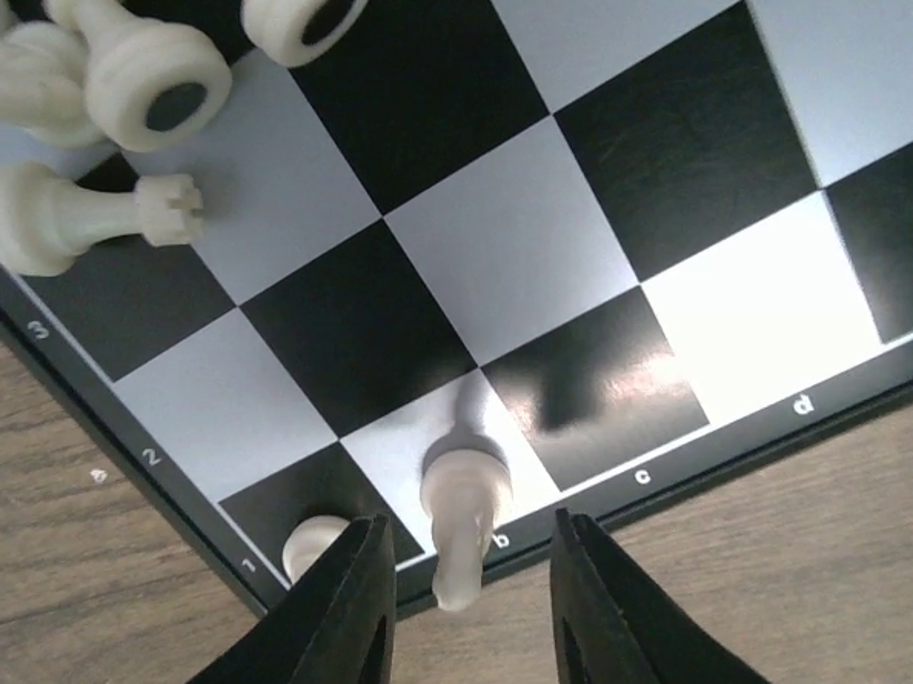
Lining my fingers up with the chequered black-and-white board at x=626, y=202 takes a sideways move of 2.5 centimeters to the right.
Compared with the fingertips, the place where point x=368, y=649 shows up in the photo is lower.
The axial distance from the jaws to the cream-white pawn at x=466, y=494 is 1.4 centimeters.
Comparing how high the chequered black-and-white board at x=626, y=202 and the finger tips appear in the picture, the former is higher.
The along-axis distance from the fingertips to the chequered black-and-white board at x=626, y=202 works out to 2.6 centimeters.
